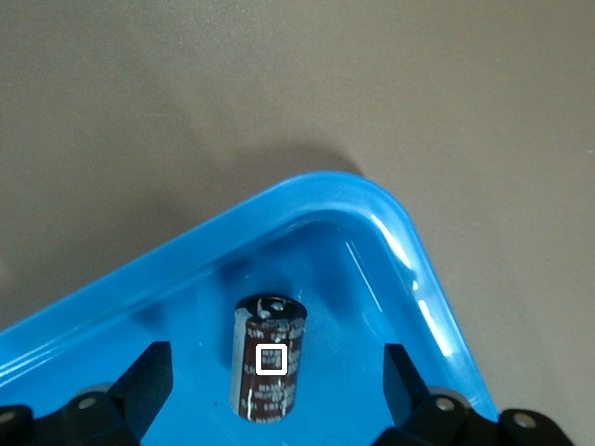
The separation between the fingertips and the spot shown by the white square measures 1 inch.
